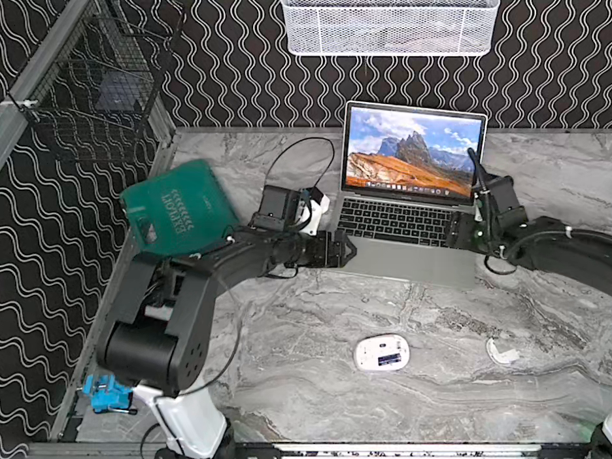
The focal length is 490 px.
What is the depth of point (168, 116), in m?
1.23
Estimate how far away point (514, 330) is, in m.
0.91
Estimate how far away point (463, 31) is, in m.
0.90
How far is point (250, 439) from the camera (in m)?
0.80
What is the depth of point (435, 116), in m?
1.04
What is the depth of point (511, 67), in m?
1.13
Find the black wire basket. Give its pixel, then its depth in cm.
(102, 74), 99.8 cm
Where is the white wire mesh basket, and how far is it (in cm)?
(324, 14), 104.8 cm
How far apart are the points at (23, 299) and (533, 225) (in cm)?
79.3
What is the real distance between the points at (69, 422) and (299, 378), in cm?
39.1
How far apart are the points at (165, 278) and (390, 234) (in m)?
0.55
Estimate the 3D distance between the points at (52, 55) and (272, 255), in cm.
49.0
